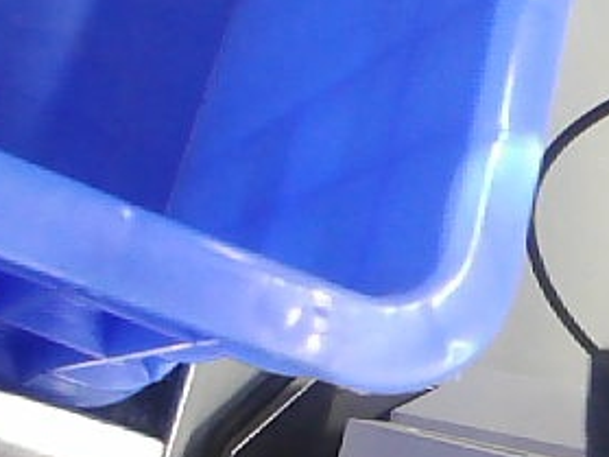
| sensor-to-surface at (90,370) distance (millimeters) | 293 |
| the surface at (134,86) or the surface at (77,241) nearer camera | surface at (77,241) |
| closer to camera (the surface at (206,350) vs the surface at (92,202)) | surface at (92,202) |
| line length the surface at (201,12) to the surface at (433,125) (millimeters) | 179 |
| nearest to cam (the surface at (433,125)|the surface at (201,12)) | surface at (433,125) |
| est. distance the surface at (92,202) to the surface at (134,86) (millimeters) | 202 |
| distance from the surface at (77,241) to the surface at (90,370) (millimeters) | 140 |
